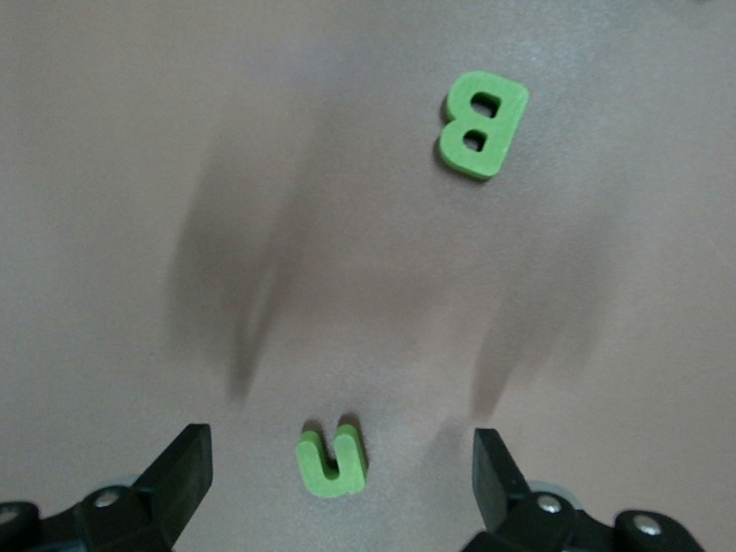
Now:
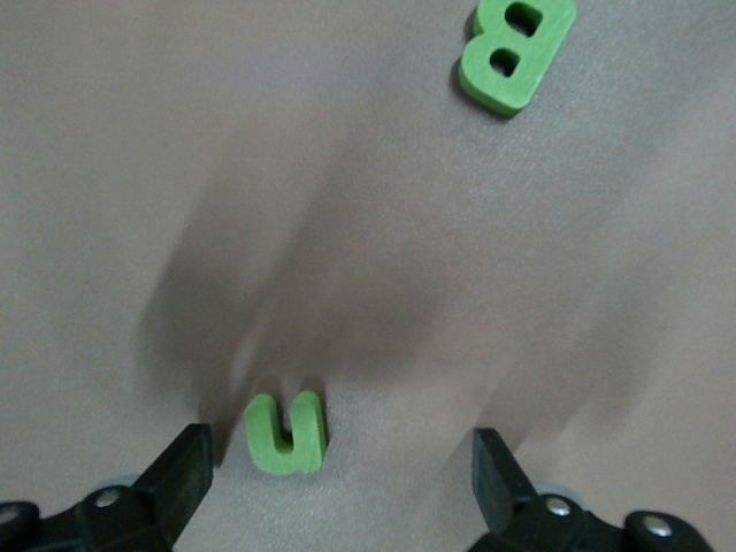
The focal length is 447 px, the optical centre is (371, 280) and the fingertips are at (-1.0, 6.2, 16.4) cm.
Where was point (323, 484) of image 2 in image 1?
[368, 502]
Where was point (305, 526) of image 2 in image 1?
[356, 539]
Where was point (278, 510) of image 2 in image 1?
[332, 528]
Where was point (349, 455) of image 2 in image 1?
[386, 475]
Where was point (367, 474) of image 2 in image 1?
[404, 489]
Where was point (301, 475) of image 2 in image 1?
[348, 496]
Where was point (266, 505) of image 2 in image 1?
[321, 525]
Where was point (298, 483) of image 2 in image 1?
[346, 503]
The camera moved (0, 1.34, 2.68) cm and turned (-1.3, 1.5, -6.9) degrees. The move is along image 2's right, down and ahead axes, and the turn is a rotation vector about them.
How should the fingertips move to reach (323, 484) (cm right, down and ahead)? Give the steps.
Same point in image 1: (368, 502)
Lens distortion: small
Without the rotation = (368, 502) rotated by (1.3, -1.5, 6.9) degrees = (331, 487)
Shift in x = 331 - 323 = 8 px, too small to triangulate
Depth ≈ 14.8 cm
Right of the camera = (x - centre x) · depth / focal length = (323 - 371) · 14.8 / 447 = -1.6 cm
Down from the camera = (y - centre y) · depth / focal length = (484 - 280) · 14.8 / 447 = 6.8 cm
From the fingertips = (right, down, depth) - fingertips = (-1.6, 6.8, 14.8) - (-1.0, 6.2, 16.4) = (-0.6, 0.6, -1.6) cm
Between the fingers? yes
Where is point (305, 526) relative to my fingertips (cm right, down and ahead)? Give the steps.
Same point in image 1: (356, 539)
Lens distortion: small
Without the rotation = (356, 539) rotated by (1.3, -1.5, 6.9) degrees = (314, 522)
Shift in x = 314 - 305 = 9 px, too small to triangulate
Depth ≈ 15.0 cm
Right of the camera = (x - centre x) · depth / focal length = (305 - 371) · 15.0 / 447 = -2.2 cm
Down from the camera = (y - centre y) · depth / focal length = (526 - 280) · 15.0 / 447 = 8.3 cm
From the fingertips = (right, down, depth) - fingertips = (-2.2, 8.3, 15.0) - (-1.0, 6.2, 16.4) = (-1.2, 2.1, -1.4) cm
Between the fingers? no
